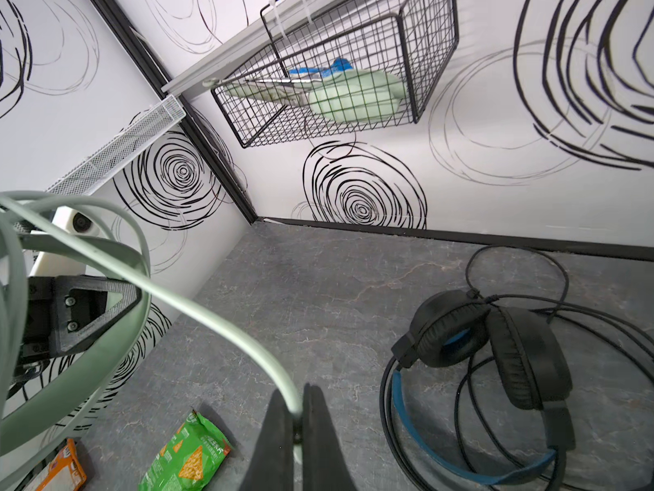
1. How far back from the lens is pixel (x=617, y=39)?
315 millimeters
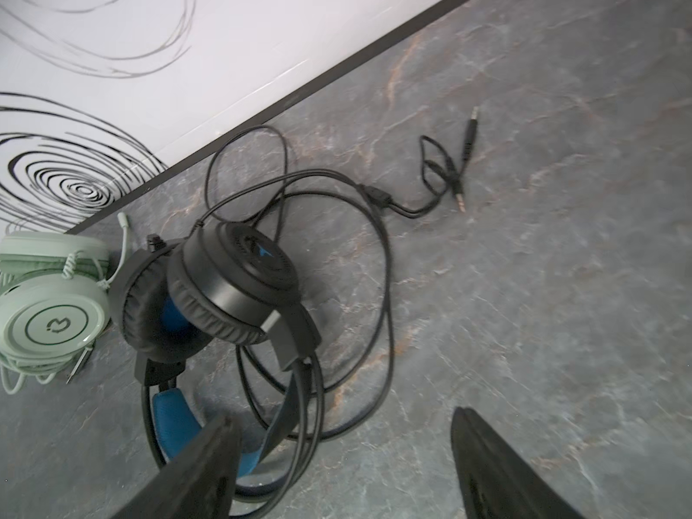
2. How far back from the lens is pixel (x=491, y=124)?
239 millimeters
